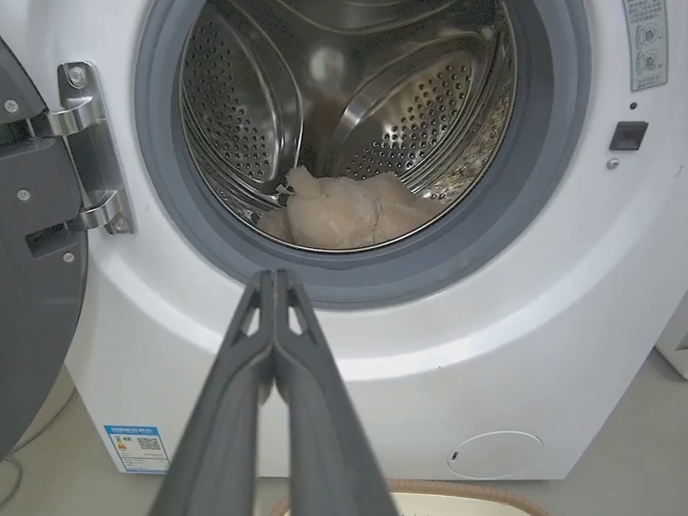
What is the depth value of the spot at pixel 2,74? I need it in mm. Roughly is fine. Spell it out.
Two hundred ten millimetres.
Depth difference? the spot at pixel 645,443 vs. the spot at pixel 88,337. I need it in mm. Roughly is fine. Spell it out.
Two hundred eighty-eight millimetres.
Give me the depth of the spot at pixel 466,506. I need it in mm. Roughly is fine. Spell it out.
Four hundred thirty-three millimetres.
How far away from the viewer does the spot at pixel 659,89 sit? I need it in mm. Roughly is fine. Spell it out.
Three hundred nineteen millimetres.
Of the two, the spot at pixel 13,388 and the spot at pixel 604,152, which is closest to the camera?
The spot at pixel 13,388.
How distant is the spot at pixel 2,74 from the spot at pixel 645,443? I need it in mm. Roughly is fine. Spell it out.
Eight hundred eighty-nine millimetres.
